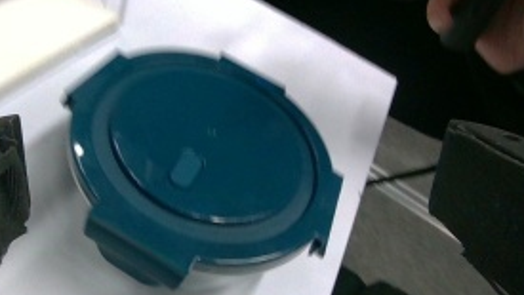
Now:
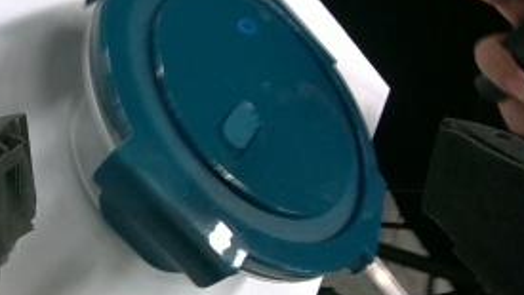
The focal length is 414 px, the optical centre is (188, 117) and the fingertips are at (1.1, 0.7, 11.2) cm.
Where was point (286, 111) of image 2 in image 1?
[232, 144]
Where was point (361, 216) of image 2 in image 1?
[313, 206]
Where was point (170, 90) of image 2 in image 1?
[127, 159]
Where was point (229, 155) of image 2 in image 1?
[179, 193]
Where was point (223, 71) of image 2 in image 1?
[172, 132]
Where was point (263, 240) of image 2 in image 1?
[220, 249]
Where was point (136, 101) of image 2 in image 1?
[101, 177]
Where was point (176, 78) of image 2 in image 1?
[131, 150]
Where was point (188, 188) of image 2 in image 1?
[147, 224]
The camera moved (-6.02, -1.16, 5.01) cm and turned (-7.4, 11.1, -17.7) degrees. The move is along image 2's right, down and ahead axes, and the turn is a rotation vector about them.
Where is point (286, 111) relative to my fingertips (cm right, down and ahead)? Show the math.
In image 1: (232, 144)
Lens distortion: small
Without the rotation = (232, 144) rotated by (7.4, -11.1, 17.7) degrees = (151, 91)
Disparity in x = 151 - 286 = -135 px
Pixels from centre = 151 - 188 = -37 px
Depth = (focal length * move right - pixels from centre * move ahead) / disparity = (414 * (-6.02) - (-37) * 5.01) / (-135) = (-2492.28 - (-185.37)) / (-135) = -2306.91 / (-135) = 17.1 cm
Right of the camera = (x - centre x) * depth / focal length = (286 - 188) * 17.1 / 414 = 4.0 cm
Down from the camera = (y - centre y) * depth / focal length = (111 - 117) * 17.1 / 414 = -0.2 cm
From the fingertips = (right, down, depth) - fingertips = (4.0, -0.2, 17.1) - (1.1, 0.7, 11.2) = (2.9, -0.9, 5.9) cm
Between the fingers? no
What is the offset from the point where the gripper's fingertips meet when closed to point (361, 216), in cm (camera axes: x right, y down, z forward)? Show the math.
In image 1: (313, 206)
Lens distortion: small
Without the rotation = (313, 206) rotated by (7.4, -11.1, 17.7) degrees = (206, 170)
Disparity in x = 206 - 361 = -155 px
Pixels from centre = 206 - 188 = 18 px
Depth = (focal length * move right - pixels from centre * move ahead) / disparity = (414 * (-6.02) - 18 * 5.01) / (-155) = (-2492.28 - 90.18) / (-155) = -2582.46 / (-155) = 16.7 cm
Right of the camera = (x - centre x) * depth / focal length = (361 - 188) * 16.7 / 414 = 7.0 cm
Down from the camera = (y - centre y) * depth / focal length = (216 - 117) * 16.7 / 414 = 4.0 cm
From the fingertips = (right, down, depth) - fingertips = (7.0, 4.0, 16.7) - (1.1, 0.7, 11.2) = (5.9, 3.3, 5.5) cm
Between the fingers? no
